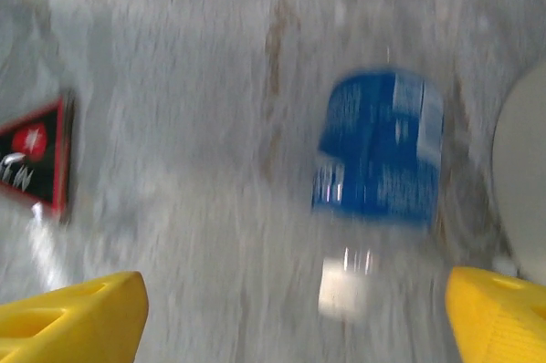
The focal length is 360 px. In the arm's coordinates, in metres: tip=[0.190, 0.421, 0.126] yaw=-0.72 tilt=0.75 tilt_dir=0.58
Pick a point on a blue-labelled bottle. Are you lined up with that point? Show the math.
Blue-labelled bottle: at (379, 152)
Spot straight below the gripper: (250, 270)
Error right in the image ≈ 0.048 m
Error up in the image ≈ 0.051 m
Image right, in the arm's axes = (cos(yaw), sin(yaw)) = (cos(-0.72), sin(-0.72)) = (0.752, -0.659)
Image up, in the arm's axes = (-sin(yaw), cos(yaw)) = (0.659, 0.752)
Move = error right × image right + error up × image up = 0.048 × (0.752, -0.659) + 0.051 × (0.659, 0.752) = (0.070, 0.007) m
New position = tip + move = (0.190, 0.421) + (0.070, 0.007) = (0.260, 0.428) m
Length of the move = √(0.070² + 0.007²) = 0.070 m
Lined up (within 0.02 m)? 0.070 ≥ 0.02, so no
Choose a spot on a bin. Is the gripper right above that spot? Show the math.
Bin: at (543, 180)
Spot straight below the gripper: (250, 270)
Error right in the image ≈ 0.206 m
Error up in the image ≈ 0.055 m
Image right, in the arm's axes = (cos(yaw), sin(yaw)) = (cos(-0.72), sin(-0.72)) = (0.752, -0.659)
Image up, in the arm's axes = (-sin(yaw), cos(yaw)) = (0.659, 0.752)
Move = error right × image right + error up × image up = 0.206 × (0.752, -0.659) + 0.055 × (0.659, 0.752) = (0.191, -0.094) m
New position = tip + move = (0.190, 0.421) + (0.191, -0.094) = (0.381, 0.327) m
Length of the move = √(0.191² + (-0.094)²) = 0.213 m
Lined up (within 0.02 m)? 0.213 ≥ 0.02, so no
